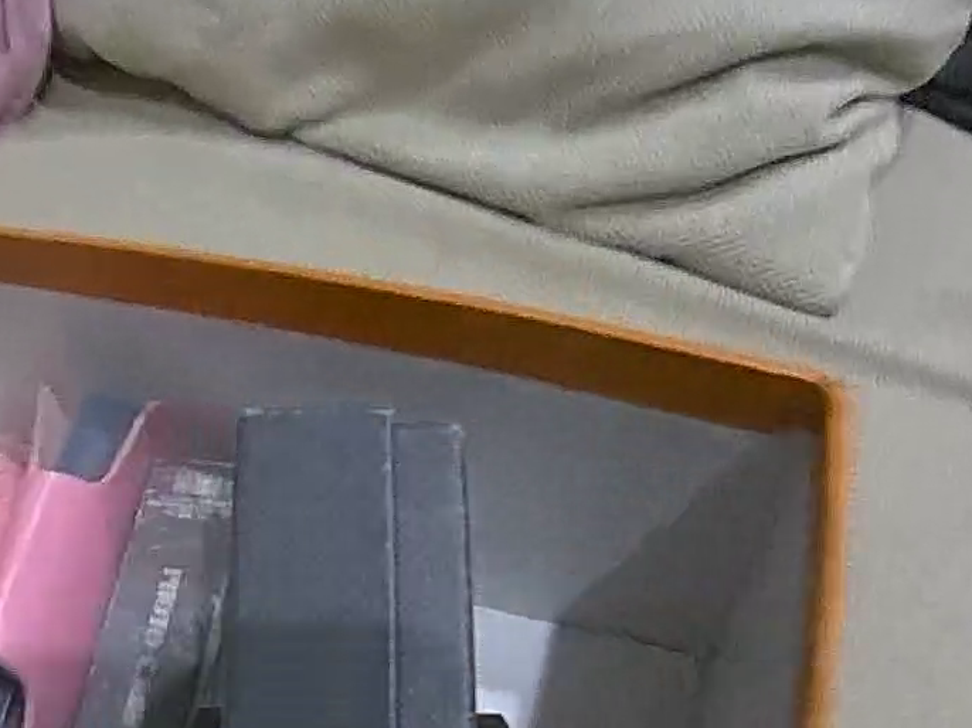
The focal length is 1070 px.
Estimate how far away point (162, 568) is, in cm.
22.1
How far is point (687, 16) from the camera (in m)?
0.30
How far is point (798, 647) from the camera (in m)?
0.15
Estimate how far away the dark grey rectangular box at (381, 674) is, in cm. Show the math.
Physical span ≈ 3.1 cm
Endpoints: (221, 674), (473, 674)
Span in pixels = 473 - 221 = 252 px
Distance = focal length × physical span / span in pixels = 1070 × 3.1 / 252 = 13.2 cm
